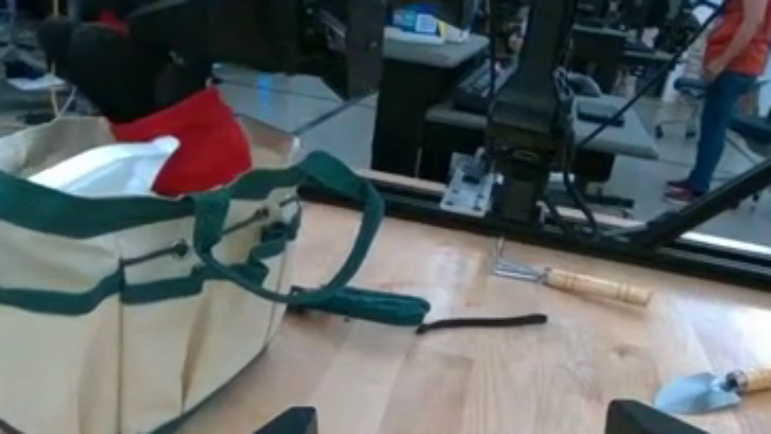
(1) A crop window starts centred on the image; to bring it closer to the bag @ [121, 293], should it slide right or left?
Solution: Left.
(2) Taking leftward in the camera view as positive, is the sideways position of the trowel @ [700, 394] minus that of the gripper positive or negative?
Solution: Negative.
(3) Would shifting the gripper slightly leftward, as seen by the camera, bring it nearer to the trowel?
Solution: No.
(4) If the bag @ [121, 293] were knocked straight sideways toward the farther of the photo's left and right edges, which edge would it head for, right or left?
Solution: Right.
